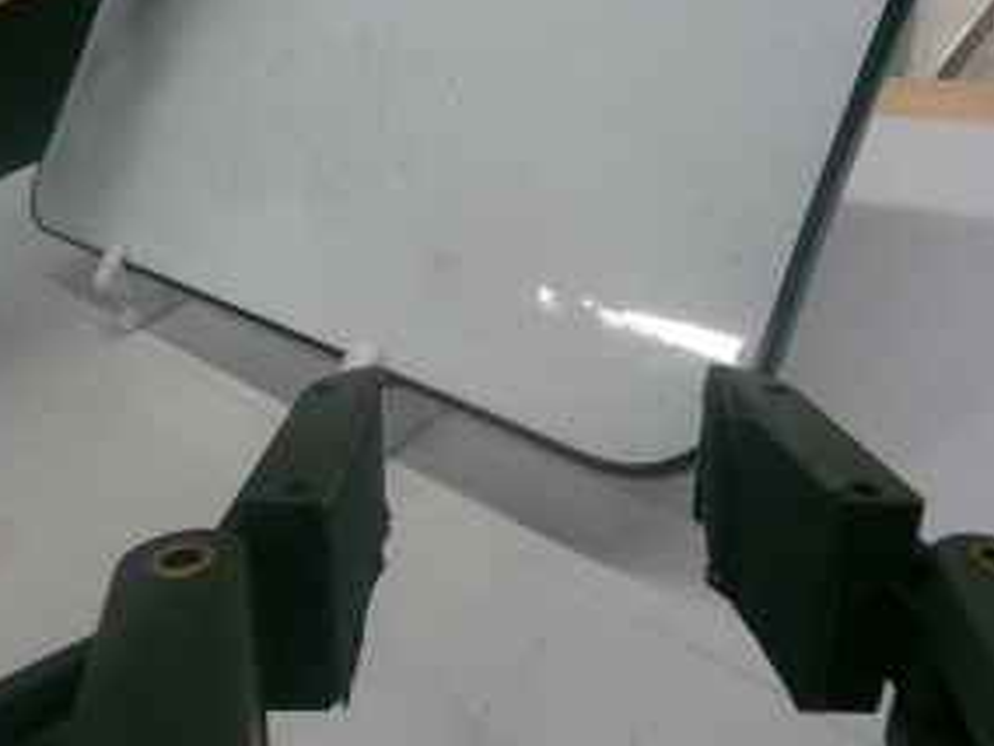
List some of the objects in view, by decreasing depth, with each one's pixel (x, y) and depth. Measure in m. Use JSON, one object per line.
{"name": "white plastic stand", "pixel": [145, 299], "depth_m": 0.351}
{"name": "white plastic stand", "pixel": [407, 415], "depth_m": 0.250}

